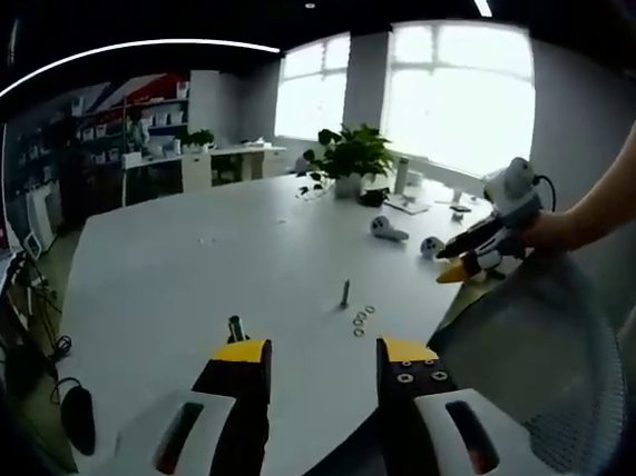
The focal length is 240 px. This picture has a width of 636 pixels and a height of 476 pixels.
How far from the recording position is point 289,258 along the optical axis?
58.4 centimetres

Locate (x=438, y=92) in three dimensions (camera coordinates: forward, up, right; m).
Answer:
(1.974, 1.588, 1.308)

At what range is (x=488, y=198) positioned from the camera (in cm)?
24.6

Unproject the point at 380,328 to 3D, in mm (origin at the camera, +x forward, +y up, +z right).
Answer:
(390, -162, 111)

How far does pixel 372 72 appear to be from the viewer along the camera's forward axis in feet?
7.583

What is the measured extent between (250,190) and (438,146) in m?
2.093

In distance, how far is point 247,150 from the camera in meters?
3.169

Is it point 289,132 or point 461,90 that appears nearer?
point 461,90

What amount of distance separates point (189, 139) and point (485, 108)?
146.57 inches

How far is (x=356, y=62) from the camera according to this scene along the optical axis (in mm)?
2394

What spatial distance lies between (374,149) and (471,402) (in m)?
1.079

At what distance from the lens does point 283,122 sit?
4.022 meters

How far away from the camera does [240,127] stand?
5084 mm

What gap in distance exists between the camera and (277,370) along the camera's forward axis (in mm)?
300

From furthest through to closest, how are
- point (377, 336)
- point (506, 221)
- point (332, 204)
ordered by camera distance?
1. point (332, 204)
2. point (377, 336)
3. point (506, 221)

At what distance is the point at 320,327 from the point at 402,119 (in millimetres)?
2691

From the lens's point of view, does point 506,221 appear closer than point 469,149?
Yes

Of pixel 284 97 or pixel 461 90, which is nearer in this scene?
pixel 461 90

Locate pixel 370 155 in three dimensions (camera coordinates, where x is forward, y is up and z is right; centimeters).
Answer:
(99.7, 37.2, 23.4)

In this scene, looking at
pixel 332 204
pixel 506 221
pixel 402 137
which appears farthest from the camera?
pixel 402 137

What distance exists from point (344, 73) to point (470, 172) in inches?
90.11

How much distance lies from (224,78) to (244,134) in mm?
1572

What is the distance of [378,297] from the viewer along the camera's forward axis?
47.0 centimetres
